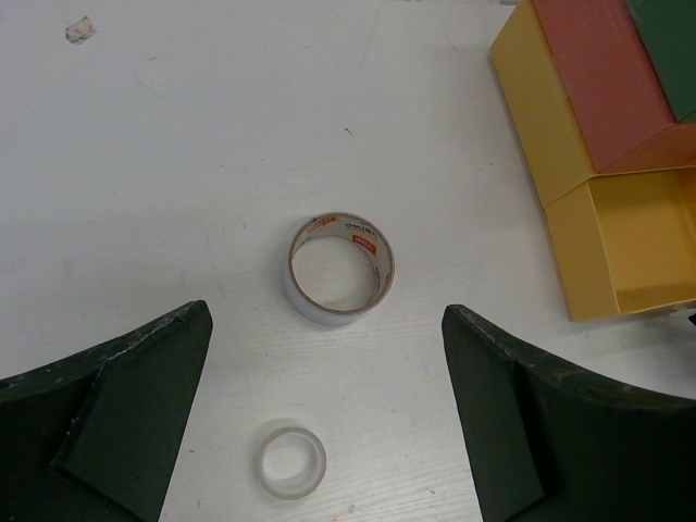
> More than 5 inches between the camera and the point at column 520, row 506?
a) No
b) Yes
a) No
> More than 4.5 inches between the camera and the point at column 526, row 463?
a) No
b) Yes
a) No
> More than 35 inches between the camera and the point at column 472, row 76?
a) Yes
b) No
b) No
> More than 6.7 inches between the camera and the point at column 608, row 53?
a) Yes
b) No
a) Yes
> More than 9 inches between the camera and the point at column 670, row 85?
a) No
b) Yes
b) Yes
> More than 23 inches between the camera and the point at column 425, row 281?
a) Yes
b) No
b) No
